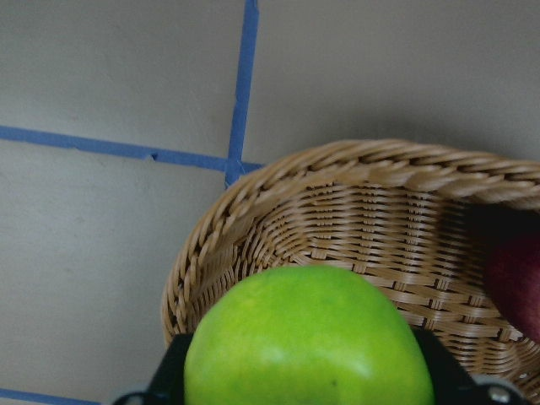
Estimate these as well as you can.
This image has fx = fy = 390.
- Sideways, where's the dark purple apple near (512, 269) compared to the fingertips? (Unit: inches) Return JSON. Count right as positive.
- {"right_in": 5.6}
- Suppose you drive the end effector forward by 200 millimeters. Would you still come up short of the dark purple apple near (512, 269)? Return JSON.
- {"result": false}
